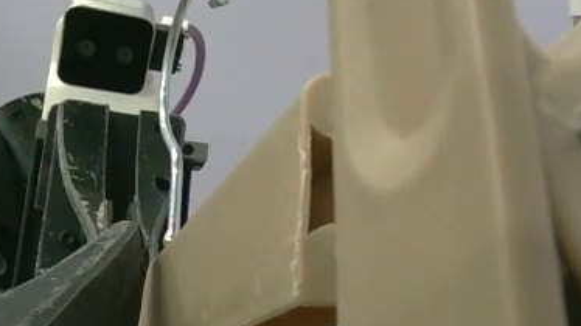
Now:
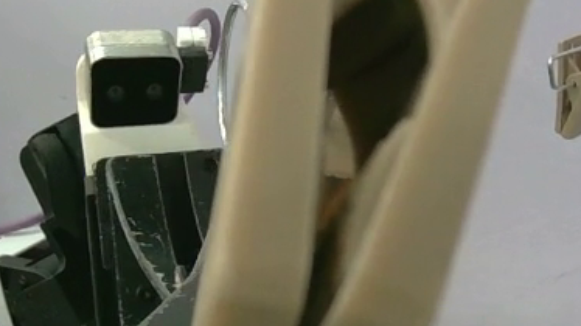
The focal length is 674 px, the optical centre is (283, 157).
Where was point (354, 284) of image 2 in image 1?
moved
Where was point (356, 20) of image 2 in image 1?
moved
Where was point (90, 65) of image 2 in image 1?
moved
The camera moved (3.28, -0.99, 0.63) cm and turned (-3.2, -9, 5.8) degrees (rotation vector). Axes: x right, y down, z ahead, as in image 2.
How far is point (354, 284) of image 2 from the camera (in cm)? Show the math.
In image 1: it moved, so can't triangulate
Estimated depth ≈ 5.5 cm
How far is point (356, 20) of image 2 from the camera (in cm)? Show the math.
In image 1: it moved, so can't triangulate
Estimated depth ≈ 6.7 cm
